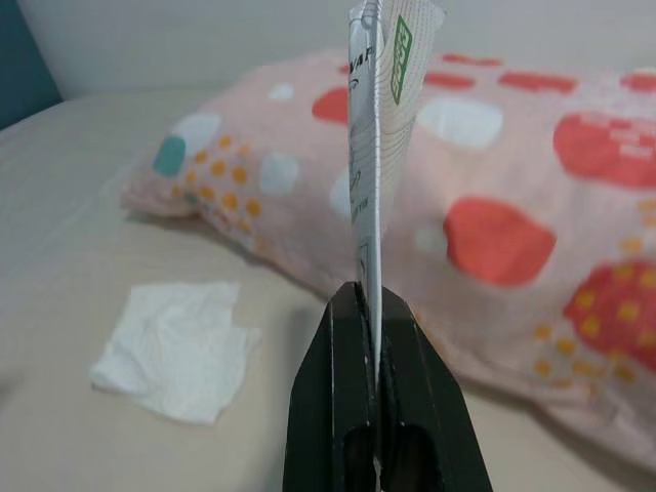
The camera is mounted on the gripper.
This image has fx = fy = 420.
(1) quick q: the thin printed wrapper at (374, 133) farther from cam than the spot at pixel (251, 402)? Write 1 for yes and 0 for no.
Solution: 0
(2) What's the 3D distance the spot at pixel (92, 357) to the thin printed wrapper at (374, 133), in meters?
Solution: 0.319
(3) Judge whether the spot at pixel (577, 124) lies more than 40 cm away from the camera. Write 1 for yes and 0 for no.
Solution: 0
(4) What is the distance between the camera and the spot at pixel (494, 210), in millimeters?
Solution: 244
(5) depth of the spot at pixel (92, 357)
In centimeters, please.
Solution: 32.3
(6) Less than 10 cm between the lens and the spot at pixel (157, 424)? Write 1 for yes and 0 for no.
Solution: 0
